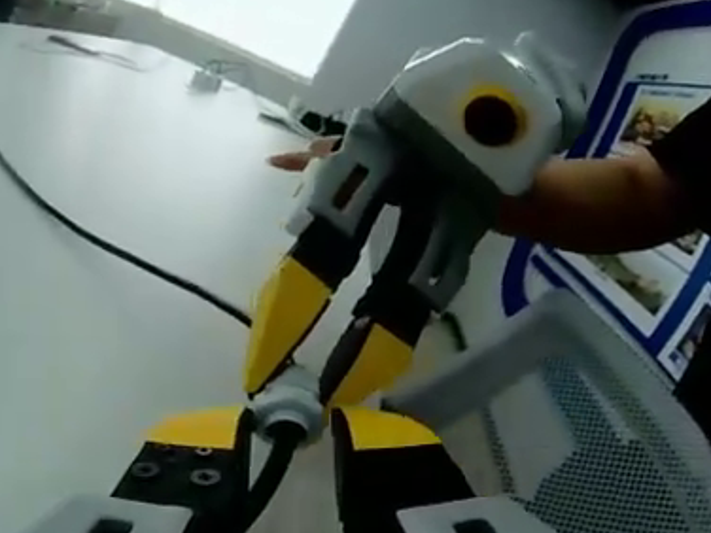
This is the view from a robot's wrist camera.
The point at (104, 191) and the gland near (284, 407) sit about 32.6 cm from each other.
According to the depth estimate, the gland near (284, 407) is 12.0 cm from the camera.
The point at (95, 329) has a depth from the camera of 20.3 cm.
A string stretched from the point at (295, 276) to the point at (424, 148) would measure 8.8 cm.
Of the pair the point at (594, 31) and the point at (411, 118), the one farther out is the point at (594, 31).
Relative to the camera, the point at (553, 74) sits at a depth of 16.4 cm.
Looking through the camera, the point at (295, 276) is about 14.4 cm away.
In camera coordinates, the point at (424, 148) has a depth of 18.1 cm.
